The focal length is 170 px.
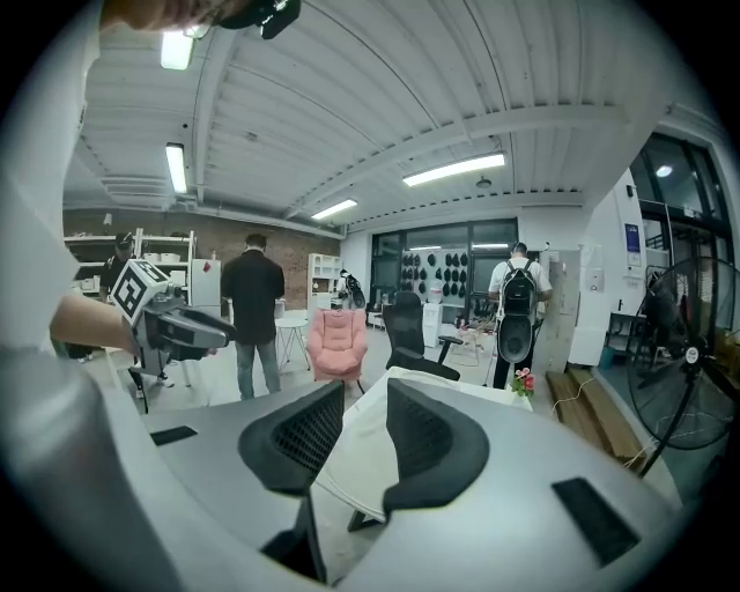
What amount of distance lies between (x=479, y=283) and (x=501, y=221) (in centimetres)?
134.4

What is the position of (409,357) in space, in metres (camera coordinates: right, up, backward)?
(0.291, -0.458, -1.162)

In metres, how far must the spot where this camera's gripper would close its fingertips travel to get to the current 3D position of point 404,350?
1.250

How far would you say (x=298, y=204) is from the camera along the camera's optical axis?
3223 mm

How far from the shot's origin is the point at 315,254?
453.1cm

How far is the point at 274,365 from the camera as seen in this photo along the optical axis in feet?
4.563

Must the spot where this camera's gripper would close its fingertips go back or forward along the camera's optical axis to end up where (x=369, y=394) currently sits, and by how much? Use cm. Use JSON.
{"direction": "forward", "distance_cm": 57.2}

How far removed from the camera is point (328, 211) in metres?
2.943

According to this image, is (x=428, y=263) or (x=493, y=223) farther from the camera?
(x=428, y=263)

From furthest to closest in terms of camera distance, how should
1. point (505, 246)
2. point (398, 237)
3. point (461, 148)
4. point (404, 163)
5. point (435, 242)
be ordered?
point (398, 237), point (435, 242), point (505, 246), point (404, 163), point (461, 148)

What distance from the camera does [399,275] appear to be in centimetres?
437.6

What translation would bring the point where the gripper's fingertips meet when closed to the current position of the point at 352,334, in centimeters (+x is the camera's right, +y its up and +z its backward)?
(-18.7, -45.3, -194.3)

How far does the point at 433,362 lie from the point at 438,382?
2.733ft

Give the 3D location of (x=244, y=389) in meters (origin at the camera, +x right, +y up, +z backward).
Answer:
(-1.072, -0.839, -1.214)

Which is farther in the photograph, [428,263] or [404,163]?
[428,263]

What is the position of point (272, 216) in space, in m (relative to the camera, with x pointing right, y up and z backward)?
(-2.182, 1.724, -3.505)

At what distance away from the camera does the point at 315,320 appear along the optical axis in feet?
6.649

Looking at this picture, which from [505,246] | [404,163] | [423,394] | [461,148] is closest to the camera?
[423,394]

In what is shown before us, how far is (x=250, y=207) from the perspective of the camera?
3.173 metres

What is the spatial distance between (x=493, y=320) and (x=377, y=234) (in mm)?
3561

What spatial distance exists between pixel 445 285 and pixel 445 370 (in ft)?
8.512

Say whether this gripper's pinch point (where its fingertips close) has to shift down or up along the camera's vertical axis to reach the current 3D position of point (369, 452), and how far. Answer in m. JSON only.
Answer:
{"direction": "down", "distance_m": 0.398}

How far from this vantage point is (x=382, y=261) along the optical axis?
468.1 centimetres

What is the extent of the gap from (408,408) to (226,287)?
1.504m

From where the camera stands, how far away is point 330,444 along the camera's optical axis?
8.1 centimetres

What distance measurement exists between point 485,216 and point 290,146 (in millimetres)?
3521

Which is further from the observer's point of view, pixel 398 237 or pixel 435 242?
pixel 398 237
